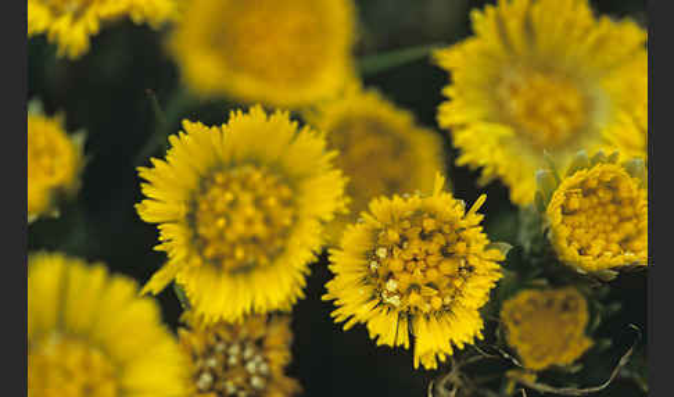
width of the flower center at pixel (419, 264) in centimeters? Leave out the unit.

1.1

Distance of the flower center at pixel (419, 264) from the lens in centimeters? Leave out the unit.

11.8

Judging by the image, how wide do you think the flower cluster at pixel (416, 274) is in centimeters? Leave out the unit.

2.1

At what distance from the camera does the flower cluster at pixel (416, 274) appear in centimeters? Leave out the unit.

11.7

